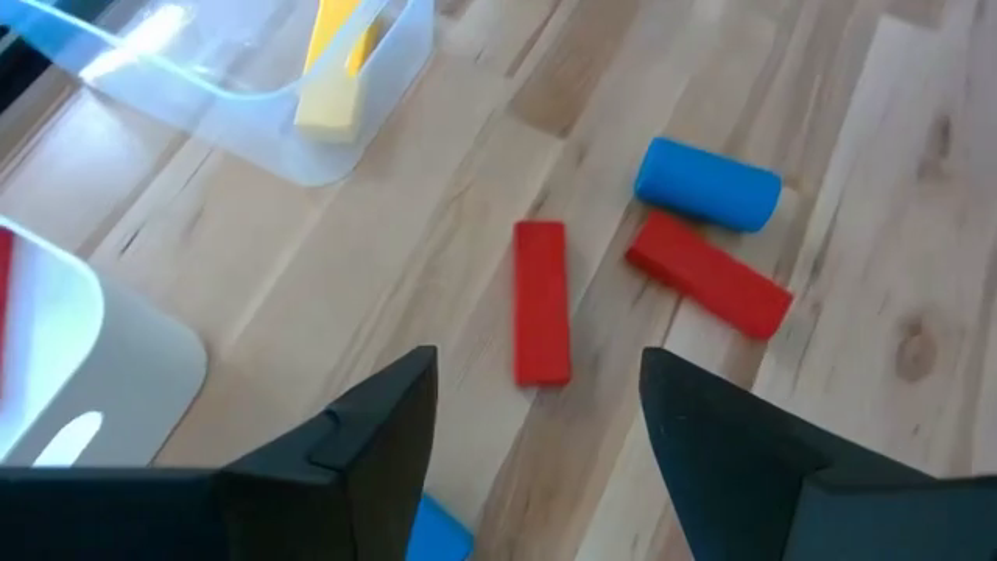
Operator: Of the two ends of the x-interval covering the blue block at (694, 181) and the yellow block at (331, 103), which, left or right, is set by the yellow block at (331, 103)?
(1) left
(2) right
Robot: (1)
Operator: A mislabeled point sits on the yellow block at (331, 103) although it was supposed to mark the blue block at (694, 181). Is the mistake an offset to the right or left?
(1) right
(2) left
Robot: (2)
